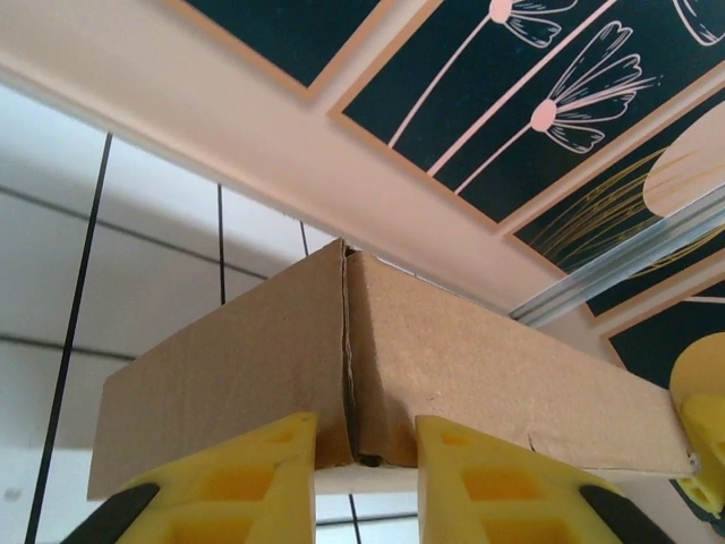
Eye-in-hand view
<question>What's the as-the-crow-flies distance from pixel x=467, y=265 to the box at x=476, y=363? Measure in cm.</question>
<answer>59.5</answer>
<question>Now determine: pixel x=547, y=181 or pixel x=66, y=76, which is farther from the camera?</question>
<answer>pixel x=547, y=181</answer>
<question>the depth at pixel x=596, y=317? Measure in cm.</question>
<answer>78.7</answer>
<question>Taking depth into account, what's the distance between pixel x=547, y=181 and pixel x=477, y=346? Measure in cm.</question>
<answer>53.1</answer>
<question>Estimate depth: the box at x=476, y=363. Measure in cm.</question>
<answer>12.7</answer>
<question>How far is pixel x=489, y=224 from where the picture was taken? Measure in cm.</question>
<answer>63.8</answer>
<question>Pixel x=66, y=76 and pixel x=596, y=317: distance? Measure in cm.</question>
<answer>81.7</answer>
